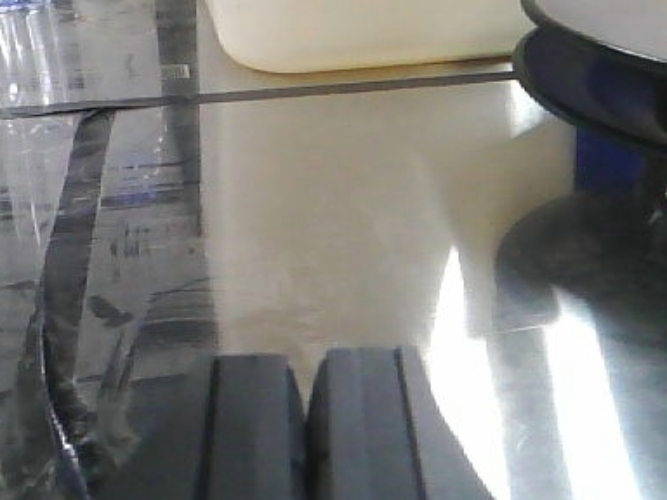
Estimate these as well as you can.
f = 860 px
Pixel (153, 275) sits 0.30 m from the camera.
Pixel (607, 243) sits 0.32 m from the camera.
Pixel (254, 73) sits 0.50 m from the camera.
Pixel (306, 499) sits 0.08 m from the camera.
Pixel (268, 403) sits 0.10 m from the camera.
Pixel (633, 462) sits 0.22 m from the camera.
